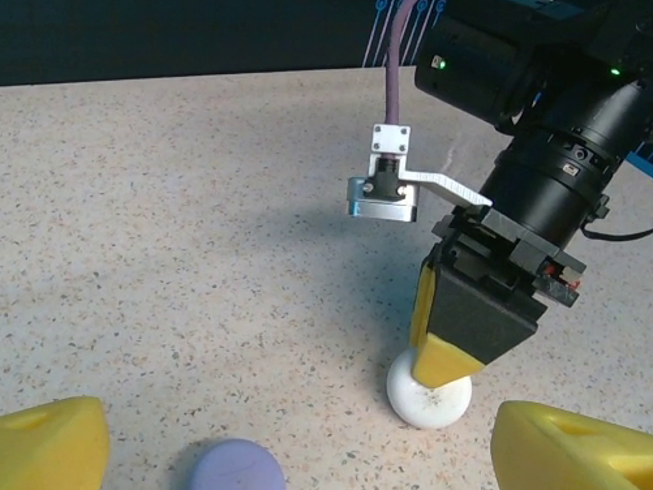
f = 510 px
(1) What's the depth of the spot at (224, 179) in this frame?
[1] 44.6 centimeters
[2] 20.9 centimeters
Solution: [1]
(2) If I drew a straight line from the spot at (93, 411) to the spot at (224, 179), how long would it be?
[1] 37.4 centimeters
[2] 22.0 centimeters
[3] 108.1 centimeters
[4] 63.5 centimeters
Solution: [1]
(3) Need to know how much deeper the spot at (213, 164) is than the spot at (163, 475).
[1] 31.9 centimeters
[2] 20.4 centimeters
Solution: [2]
